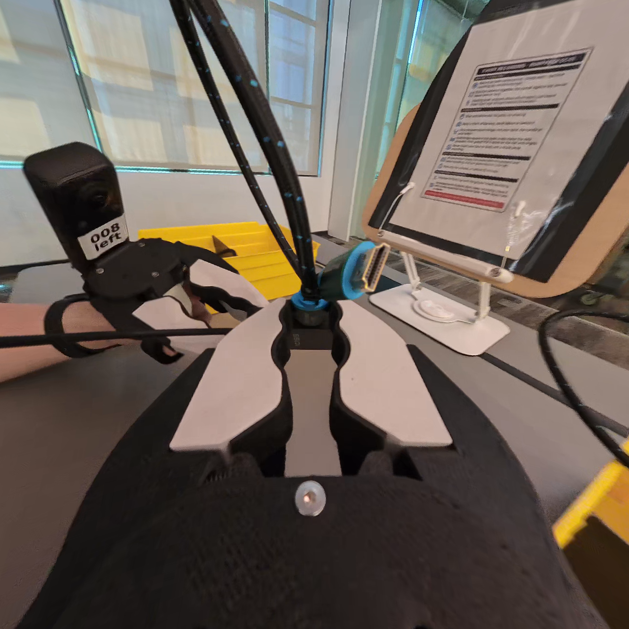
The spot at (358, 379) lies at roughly 3.2 inches from the camera.
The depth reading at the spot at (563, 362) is 16.4 inches.
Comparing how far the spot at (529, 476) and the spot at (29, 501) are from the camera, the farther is the spot at (529, 476).
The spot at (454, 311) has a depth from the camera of 20.4 inches.
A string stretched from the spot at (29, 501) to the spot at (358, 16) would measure 160.0 inches.
